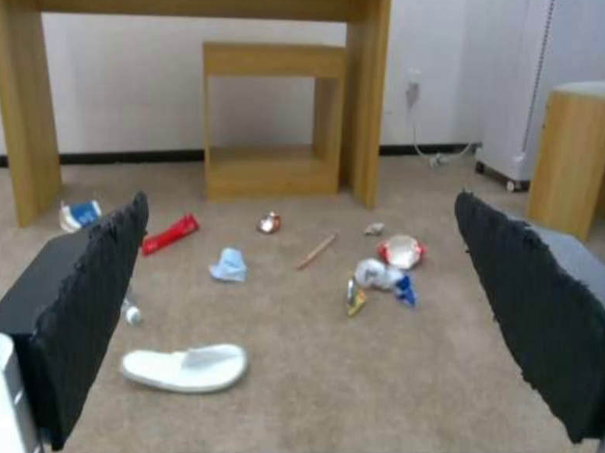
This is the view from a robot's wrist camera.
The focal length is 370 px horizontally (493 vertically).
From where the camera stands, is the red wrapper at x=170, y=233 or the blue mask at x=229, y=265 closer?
the blue mask

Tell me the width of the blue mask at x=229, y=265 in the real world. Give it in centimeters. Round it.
10 centimeters

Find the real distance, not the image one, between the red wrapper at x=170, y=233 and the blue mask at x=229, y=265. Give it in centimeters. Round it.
29 centimeters

